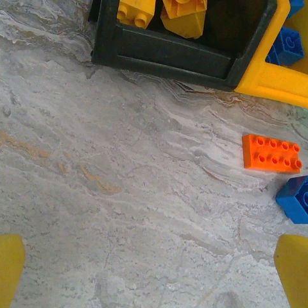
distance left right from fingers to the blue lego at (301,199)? right 13.7 cm
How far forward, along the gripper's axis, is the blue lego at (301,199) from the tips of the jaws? about 11.7 cm
